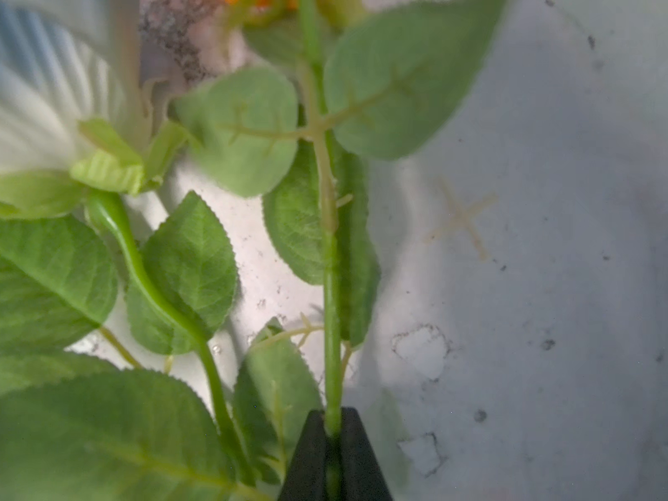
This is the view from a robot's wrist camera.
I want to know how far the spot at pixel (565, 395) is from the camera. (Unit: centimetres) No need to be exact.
11 cm.

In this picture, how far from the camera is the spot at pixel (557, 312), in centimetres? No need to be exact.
11 cm.

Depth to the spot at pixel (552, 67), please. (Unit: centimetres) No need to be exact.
11 cm.

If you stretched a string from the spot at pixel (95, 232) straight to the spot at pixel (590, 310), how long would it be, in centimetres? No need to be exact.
18 cm.

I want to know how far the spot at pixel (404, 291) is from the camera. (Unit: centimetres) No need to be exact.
11 cm.

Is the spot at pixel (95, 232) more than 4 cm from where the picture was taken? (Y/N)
Y.

